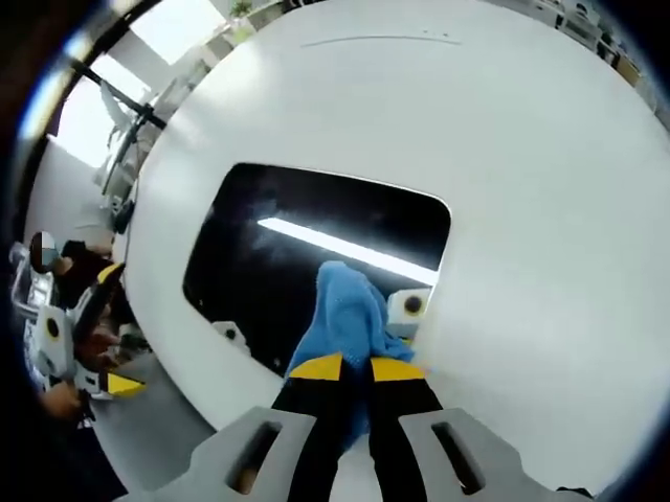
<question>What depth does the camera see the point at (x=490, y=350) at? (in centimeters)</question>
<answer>11.2 cm</answer>
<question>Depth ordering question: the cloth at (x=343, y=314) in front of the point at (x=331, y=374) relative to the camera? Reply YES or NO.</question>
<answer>NO</answer>
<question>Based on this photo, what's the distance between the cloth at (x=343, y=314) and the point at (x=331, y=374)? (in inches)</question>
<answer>1.3 in</answer>
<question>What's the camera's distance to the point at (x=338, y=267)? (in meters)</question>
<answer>0.123 m</answer>
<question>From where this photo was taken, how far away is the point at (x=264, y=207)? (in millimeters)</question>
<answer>181 mm</answer>
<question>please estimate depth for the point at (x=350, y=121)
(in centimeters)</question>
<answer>18.2 cm</answer>
